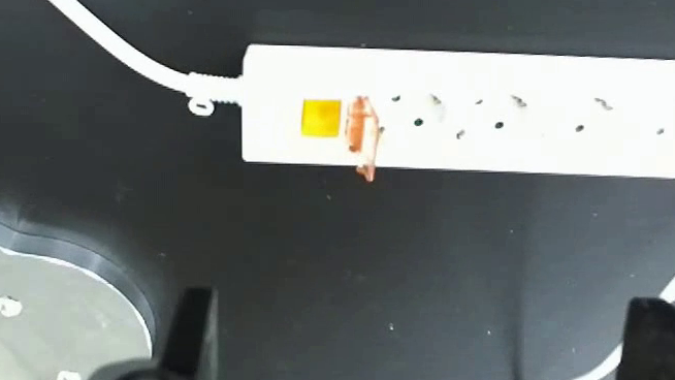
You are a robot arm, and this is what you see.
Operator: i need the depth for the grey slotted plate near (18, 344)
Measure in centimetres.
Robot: 47.4 centimetres
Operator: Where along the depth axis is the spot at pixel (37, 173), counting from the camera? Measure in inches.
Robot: 16.9 inches
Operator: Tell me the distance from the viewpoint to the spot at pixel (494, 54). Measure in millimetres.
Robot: 407 millimetres
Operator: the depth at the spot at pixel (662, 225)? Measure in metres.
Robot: 0.472 metres
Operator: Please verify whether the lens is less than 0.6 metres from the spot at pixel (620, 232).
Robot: yes
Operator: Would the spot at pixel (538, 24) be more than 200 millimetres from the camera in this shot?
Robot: yes
